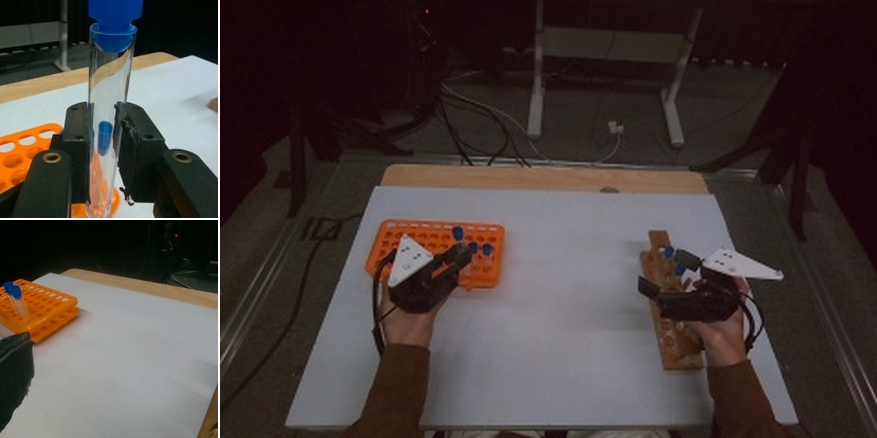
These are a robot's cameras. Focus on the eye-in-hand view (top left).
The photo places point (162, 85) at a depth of 48 cm.
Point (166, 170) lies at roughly 7 cm from the camera.
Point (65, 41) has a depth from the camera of 178 cm.
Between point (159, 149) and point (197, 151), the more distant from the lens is point (197, 151).
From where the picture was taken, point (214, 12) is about 112 cm away.
